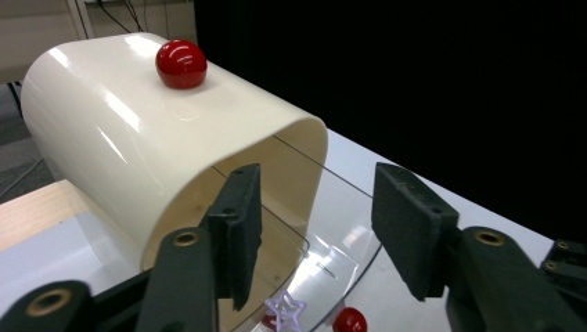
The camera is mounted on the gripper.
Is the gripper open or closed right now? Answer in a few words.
It is open.
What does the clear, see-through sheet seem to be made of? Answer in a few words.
Clear plastic
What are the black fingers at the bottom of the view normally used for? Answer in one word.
Gripping
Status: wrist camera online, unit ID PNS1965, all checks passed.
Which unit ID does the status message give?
The unit ID given is PNS1965.
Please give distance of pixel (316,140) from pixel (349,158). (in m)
0.308 meters
